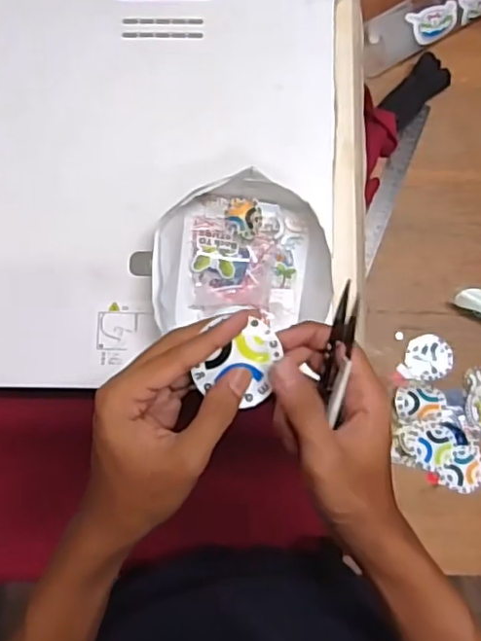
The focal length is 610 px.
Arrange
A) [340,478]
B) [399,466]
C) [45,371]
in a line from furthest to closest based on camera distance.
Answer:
[399,466] → [45,371] → [340,478]

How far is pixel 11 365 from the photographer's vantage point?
57.0 centimetres

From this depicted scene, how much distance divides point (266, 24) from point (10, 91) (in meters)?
0.268

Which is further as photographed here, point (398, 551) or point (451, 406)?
point (451, 406)

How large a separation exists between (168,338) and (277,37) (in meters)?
0.394

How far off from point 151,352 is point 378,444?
14.7 centimetres

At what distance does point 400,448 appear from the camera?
2.400ft

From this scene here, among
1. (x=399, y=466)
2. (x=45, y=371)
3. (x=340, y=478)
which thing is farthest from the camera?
(x=399, y=466)

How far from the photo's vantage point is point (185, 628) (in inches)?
17.26

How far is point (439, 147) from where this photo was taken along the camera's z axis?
0.786 meters

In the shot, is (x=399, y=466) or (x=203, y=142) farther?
(x=399, y=466)

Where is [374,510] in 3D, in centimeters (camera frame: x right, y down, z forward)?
(7.9, 11.2, 36.6)

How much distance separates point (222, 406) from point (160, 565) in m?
0.321

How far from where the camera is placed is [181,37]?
61.8cm

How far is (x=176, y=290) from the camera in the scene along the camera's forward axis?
1.856 ft

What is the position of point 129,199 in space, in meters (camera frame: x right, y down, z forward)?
(-0.110, -0.119, 0.595)

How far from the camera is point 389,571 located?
1.220 ft

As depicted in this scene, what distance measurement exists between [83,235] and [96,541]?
0.322 meters

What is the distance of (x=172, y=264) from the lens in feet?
1.838

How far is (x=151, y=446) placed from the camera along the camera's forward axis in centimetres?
35.2

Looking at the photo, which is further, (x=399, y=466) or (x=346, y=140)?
(x=399, y=466)

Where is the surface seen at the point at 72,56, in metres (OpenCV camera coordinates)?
(-0.171, -0.269, 0.611)

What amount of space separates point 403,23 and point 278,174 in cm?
32.5
